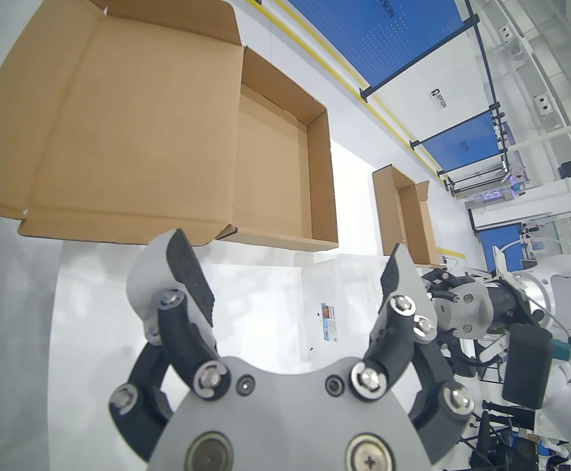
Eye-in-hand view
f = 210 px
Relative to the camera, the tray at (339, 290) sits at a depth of 341 mm.
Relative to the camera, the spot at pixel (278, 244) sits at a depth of 361 mm.
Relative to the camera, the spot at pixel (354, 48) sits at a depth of 2085 mm.
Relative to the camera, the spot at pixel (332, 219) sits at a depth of 421 mm.
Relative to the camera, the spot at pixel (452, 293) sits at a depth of 244 mm.
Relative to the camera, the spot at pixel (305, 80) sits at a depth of 1753 mm.
